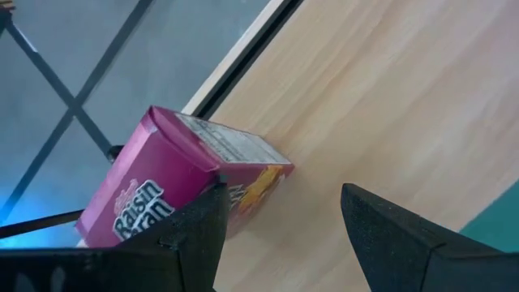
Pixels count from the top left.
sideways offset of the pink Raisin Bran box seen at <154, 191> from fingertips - left by 5.2 centimeters
